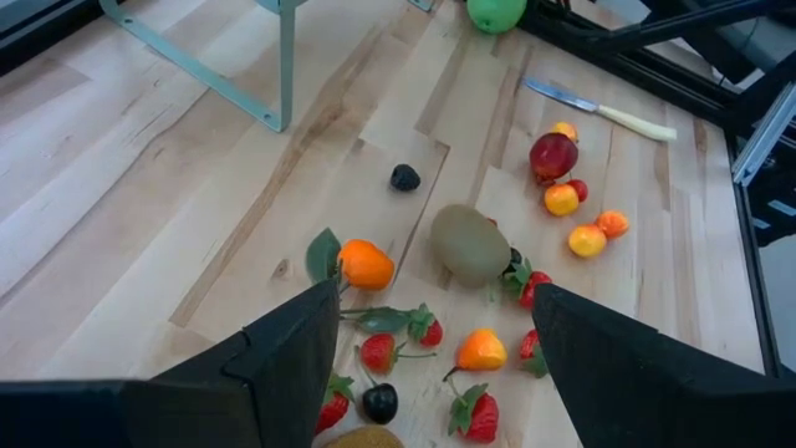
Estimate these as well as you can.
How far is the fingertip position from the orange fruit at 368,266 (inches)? 7.1 in from the fingertips.
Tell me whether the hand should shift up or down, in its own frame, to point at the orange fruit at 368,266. It's down in the gripper's frame.
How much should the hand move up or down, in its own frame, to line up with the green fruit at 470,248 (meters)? Move the gripper 0.068 m down.
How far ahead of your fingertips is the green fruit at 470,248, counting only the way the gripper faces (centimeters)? That'd be 19.6 cm.
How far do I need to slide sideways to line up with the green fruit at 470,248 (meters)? Estimate: 0.044 m to the right.
